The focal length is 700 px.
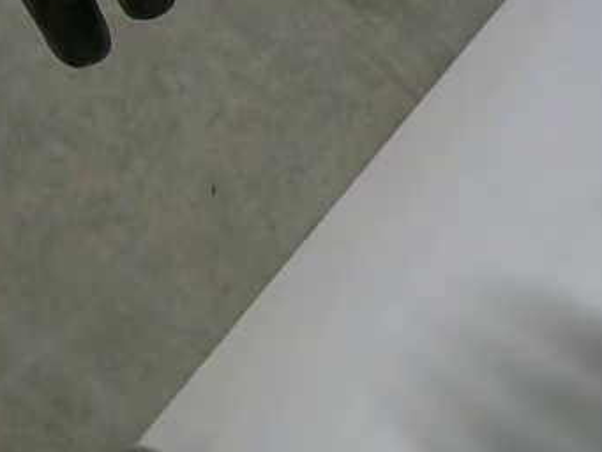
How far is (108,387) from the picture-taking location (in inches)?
26.63

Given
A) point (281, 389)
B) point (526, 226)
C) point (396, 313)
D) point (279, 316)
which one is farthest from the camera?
point (279, 316)

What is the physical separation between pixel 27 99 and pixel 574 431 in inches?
21.10

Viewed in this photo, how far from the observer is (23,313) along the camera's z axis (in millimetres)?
649

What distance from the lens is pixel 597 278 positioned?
0.952ft

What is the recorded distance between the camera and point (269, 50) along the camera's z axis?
65.4 cm

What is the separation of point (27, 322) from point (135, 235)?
124 mm

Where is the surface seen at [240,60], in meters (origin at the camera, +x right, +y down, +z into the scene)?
(-0.055, -0.154, 0.650)

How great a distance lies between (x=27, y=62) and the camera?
0.614 metres

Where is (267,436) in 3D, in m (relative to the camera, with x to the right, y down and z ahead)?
(-0.021, 0.136, 0.451)

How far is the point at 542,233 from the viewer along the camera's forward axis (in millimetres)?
346

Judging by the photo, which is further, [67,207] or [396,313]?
[67,207]

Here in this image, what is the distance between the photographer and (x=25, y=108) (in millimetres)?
620

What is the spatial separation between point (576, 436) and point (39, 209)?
522 millimetres

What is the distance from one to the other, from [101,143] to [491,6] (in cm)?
40.5

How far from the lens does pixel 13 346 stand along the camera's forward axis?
0.653 metres

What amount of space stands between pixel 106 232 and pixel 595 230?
46.3 cm

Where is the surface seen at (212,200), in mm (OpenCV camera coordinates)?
(-83, -24, 666)

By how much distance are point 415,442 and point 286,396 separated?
0.163 metres

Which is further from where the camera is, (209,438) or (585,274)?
(209,438)

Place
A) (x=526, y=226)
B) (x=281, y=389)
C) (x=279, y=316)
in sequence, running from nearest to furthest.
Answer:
(x=526, y=226) < (x=281, y=389) < (x=279, y=316)

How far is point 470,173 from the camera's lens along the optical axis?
0.465 metres
